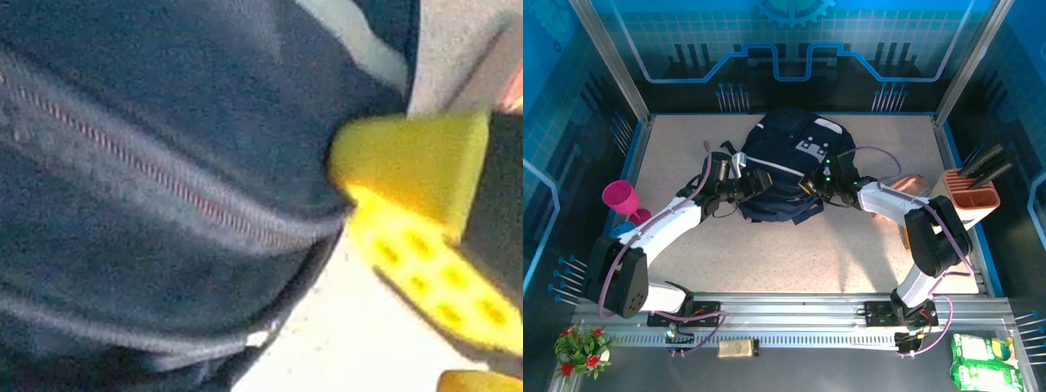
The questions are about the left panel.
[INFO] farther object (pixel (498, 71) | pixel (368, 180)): pixel (498, 71)
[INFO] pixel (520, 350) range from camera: 0.202 m
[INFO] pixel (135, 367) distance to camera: 0.197 m
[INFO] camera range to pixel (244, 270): 0.195 m
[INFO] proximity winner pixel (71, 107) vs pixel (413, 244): pixel (71, 107)
